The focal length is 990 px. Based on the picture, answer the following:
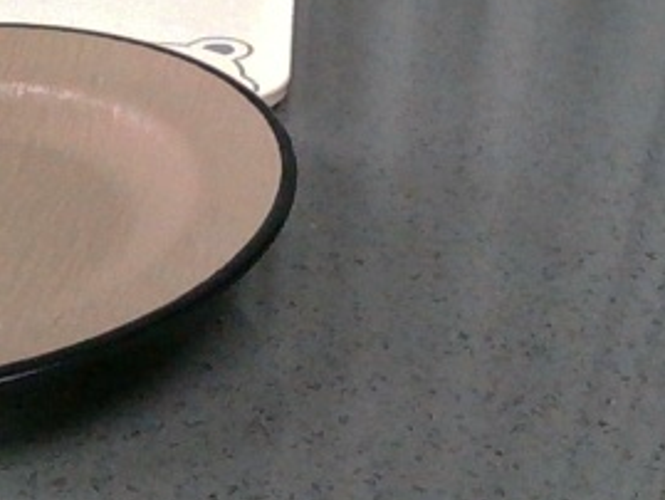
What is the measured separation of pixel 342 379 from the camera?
0.952 ft

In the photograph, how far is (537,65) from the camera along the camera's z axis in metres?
0.524

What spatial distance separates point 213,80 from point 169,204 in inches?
2.30

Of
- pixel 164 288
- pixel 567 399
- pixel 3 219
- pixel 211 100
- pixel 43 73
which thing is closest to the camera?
pixel 164 288

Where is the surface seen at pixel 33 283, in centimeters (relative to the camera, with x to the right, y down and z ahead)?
(-9.1, 1.0, 29.2)

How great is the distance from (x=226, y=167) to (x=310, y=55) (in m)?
0.225

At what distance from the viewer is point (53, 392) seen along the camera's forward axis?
0.273 meters

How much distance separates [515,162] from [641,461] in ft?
0.592

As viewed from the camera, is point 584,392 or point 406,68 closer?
point 584,392

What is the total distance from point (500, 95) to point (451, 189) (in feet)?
0.351

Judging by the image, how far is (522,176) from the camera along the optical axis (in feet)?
1.353

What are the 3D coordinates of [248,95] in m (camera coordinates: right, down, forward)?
(-0.030, -0.054, 0.339)

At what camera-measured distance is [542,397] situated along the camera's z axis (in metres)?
0.292

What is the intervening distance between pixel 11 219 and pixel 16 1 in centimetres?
28.9

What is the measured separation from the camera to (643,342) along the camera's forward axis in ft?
1.046

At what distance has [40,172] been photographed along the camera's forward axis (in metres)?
0.341

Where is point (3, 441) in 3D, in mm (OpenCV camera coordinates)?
(-88, 51, 256)

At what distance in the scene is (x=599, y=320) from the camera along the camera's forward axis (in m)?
0.328

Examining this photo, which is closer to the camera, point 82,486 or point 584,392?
point 82,486

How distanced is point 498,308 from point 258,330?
0.080 m

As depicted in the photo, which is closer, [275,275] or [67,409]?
[67,409]

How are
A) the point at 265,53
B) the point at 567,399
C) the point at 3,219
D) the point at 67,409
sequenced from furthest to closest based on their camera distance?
1. the point at 265,53
2. the point at 3,219
3. the point at 567,399
4. the point at 67,409

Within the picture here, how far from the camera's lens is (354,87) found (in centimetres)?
48.6
